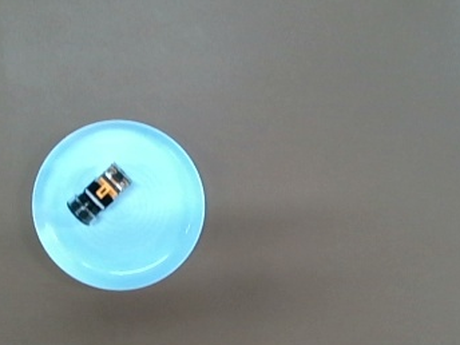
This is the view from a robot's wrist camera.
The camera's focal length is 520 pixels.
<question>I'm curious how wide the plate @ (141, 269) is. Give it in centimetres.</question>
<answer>Approx. 18.6 centimetres.</answer>
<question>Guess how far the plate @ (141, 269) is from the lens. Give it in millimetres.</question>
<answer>Approx. 585 millimetres.</answer>
